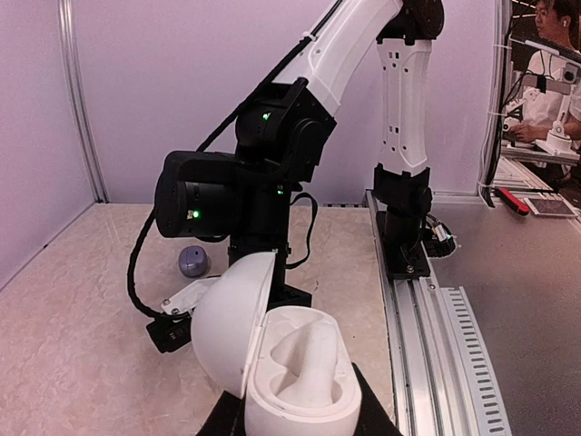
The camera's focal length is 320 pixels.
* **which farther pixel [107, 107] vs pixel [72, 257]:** Pixel [107, 107].
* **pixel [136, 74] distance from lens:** 657 millimeters.
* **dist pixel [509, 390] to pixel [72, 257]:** 760 millimeters.
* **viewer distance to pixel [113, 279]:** 490 millimeters.
